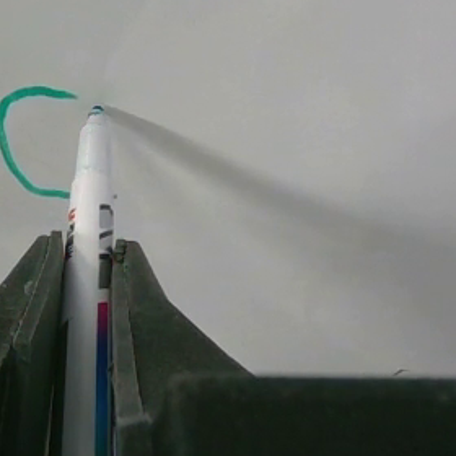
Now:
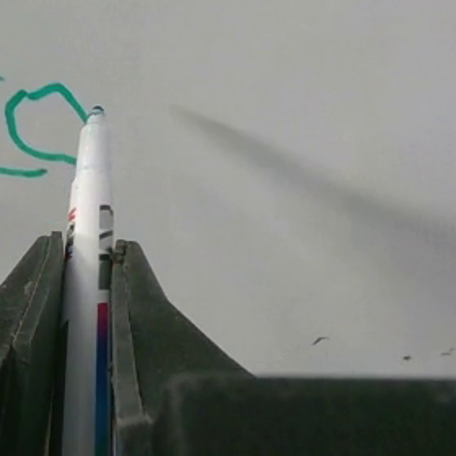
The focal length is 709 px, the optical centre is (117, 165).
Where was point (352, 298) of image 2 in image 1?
[446, 333]
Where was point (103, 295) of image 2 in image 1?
on the gripper
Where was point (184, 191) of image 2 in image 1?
[274, 221]
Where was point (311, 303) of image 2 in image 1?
[399, 337]
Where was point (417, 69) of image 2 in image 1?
out of view
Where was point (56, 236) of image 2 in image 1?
on the gripper
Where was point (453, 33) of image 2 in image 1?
out of view
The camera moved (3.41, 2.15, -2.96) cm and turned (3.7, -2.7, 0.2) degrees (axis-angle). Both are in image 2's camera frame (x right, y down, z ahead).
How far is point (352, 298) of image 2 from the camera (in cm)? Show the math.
Same point in image 1: (446, 333)
Lens distortion: small
With the camera's turn undone = (446, 333) rotated by (-3.7, 2.7, -0.2) degrees = (495, 386)
Shift in x = 495 - 352 = 143 px
Pixels from centre = 495 - 117 = 378 px
Depth = (focal length · move right - pixels from centre · move ahead) / shift = (709 · 3.41 - 378 · (-2.96)) / 143 = (2417.69 - (-1118.88)) / 143 = 3536.57 / 143 = 24.7 cm
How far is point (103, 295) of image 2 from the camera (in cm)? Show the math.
Same point in image 1: it moves with the camera, so can't triangulate
Depth ≈ 12.2 cm
